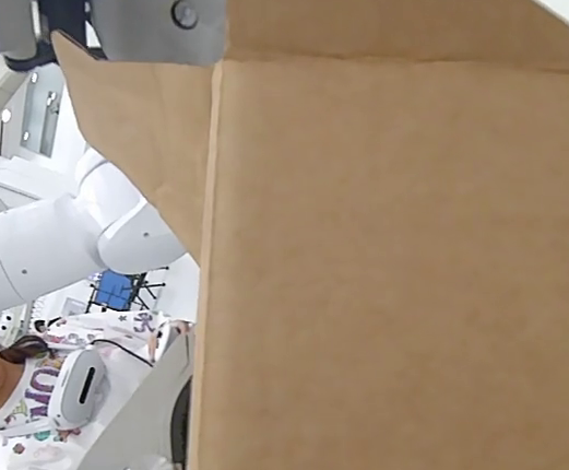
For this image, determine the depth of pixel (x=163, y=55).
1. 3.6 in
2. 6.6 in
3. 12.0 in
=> 2. 6.6 in
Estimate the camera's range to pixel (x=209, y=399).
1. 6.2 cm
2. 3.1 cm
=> 1. 6.2 cm
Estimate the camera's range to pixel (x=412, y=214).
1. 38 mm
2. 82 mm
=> 2. 82 mm
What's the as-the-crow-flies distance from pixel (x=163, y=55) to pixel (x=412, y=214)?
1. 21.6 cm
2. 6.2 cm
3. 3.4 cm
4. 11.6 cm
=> 4. 11.6 cm
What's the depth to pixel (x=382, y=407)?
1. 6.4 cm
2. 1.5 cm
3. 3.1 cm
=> 1. 6.4 cm
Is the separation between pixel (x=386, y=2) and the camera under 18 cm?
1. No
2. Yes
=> 2. Yes
